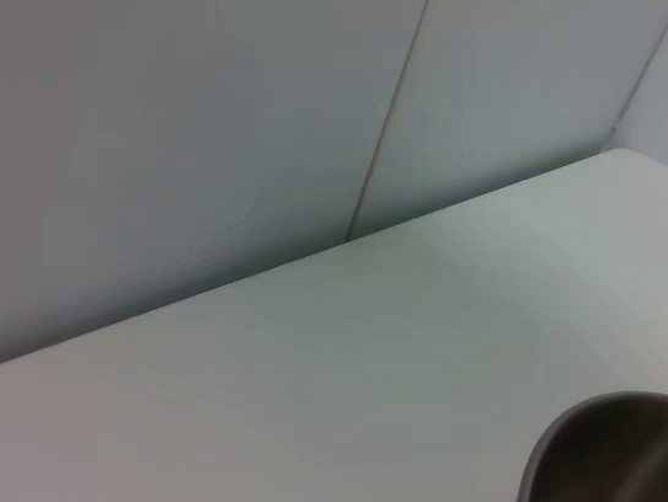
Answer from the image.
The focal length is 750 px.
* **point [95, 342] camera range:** 0.35 m.
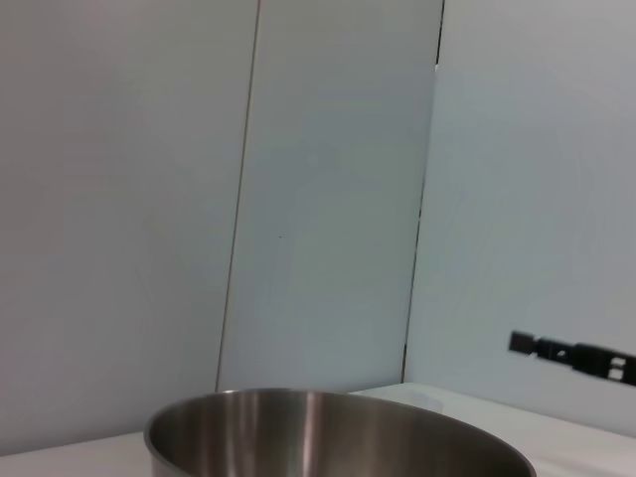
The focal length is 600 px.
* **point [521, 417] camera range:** 0.78 m.
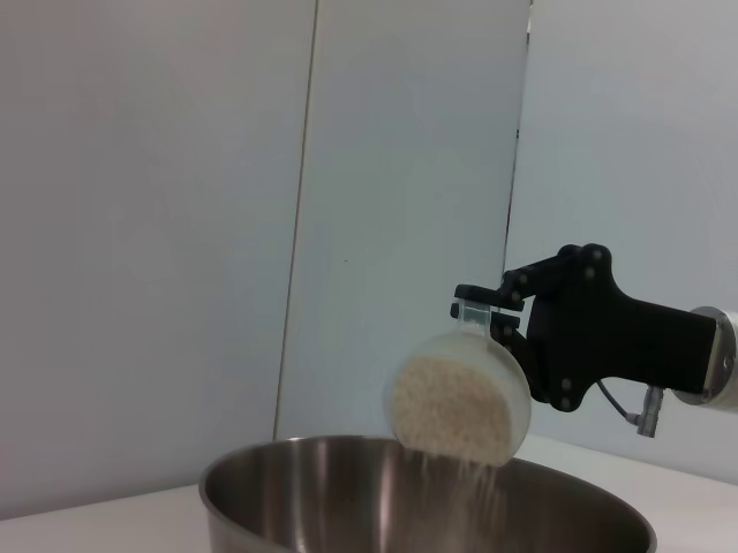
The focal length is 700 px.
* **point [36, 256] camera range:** 0.49 m.
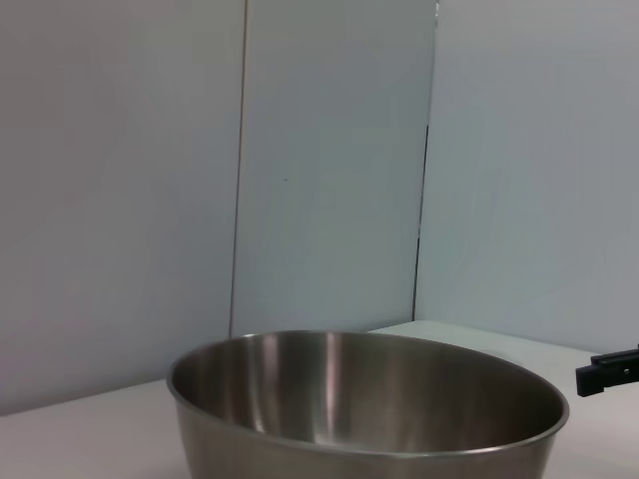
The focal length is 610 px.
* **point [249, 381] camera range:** 0.40 m.
